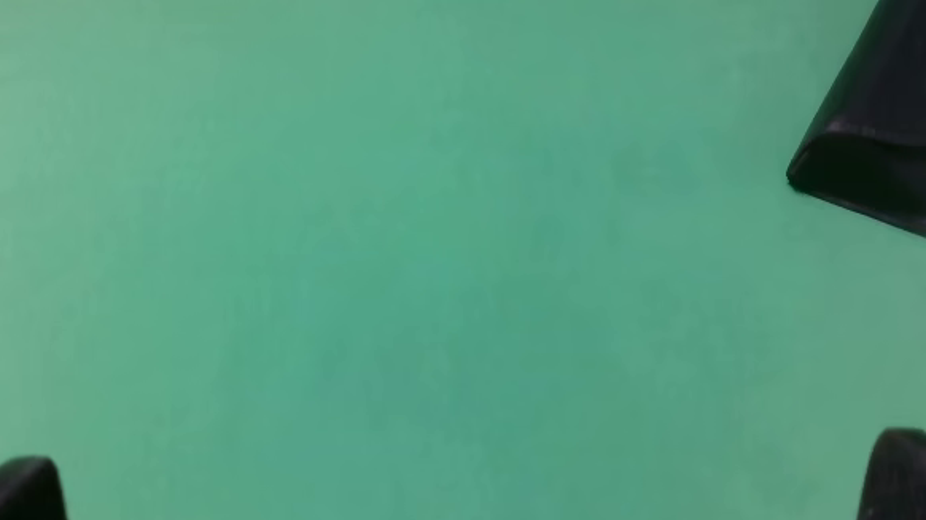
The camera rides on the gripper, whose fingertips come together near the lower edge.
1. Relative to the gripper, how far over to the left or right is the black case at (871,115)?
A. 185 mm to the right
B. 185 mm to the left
A. 185 mm to the right
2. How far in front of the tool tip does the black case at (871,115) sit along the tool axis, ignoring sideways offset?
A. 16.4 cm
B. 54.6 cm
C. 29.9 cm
C. 29.9 cm
